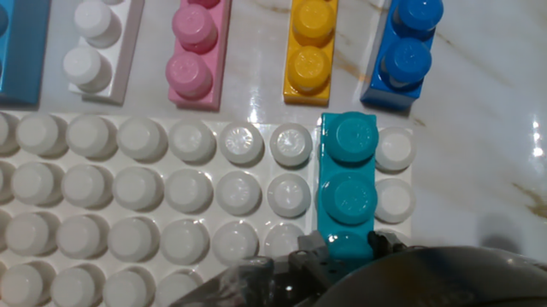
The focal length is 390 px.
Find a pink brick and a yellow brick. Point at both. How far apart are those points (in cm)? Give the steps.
Pink brick: at (194, 94), depth ≈ 25.2 cm
Yellow brick: at (312, 30), depth ≈ 24.4 cm
Difference in the image plane ≈ 8.6 cm
Depth difference = 25.2 − 24.4 = 0.8 cm
Total distance = √(difference in the image plane² + depth difference²) = √(8.6² + 0.8²) = 8.6 cm
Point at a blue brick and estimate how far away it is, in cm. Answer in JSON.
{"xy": [391, 90], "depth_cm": 24.0}
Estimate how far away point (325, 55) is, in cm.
24.4
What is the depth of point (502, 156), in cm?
26.9
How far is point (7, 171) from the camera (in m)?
0.250
